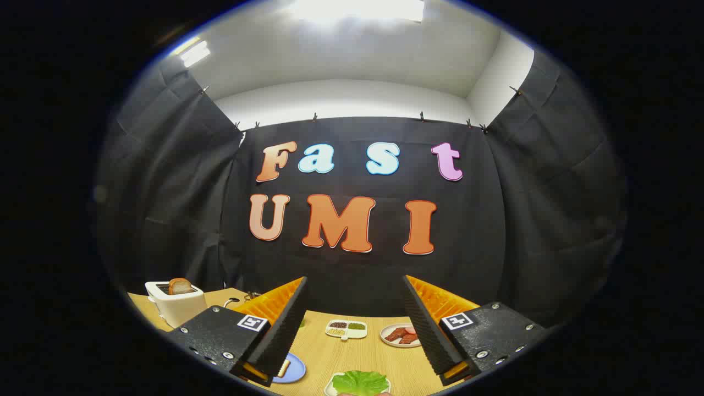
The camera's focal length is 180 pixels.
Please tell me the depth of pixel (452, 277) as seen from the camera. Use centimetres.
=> 74.5 centimetres
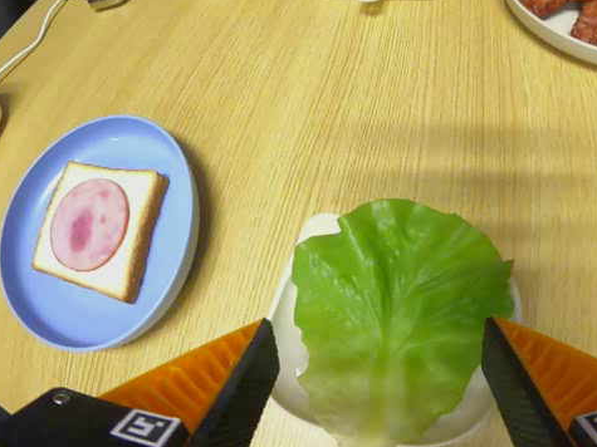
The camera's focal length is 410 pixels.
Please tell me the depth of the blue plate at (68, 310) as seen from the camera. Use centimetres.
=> 27.8 centimetres
